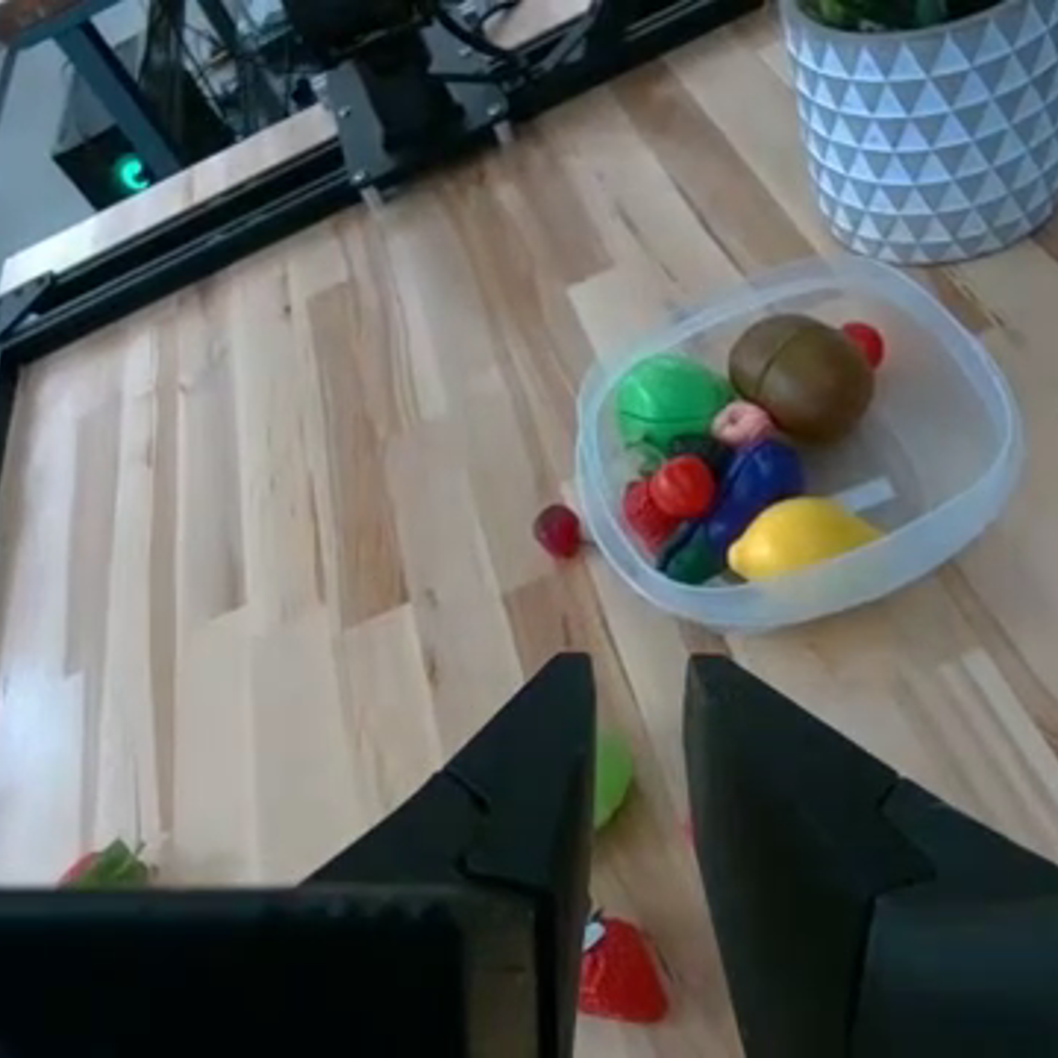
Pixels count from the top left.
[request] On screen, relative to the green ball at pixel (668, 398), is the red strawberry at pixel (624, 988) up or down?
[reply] down
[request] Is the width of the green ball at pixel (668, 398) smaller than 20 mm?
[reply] no
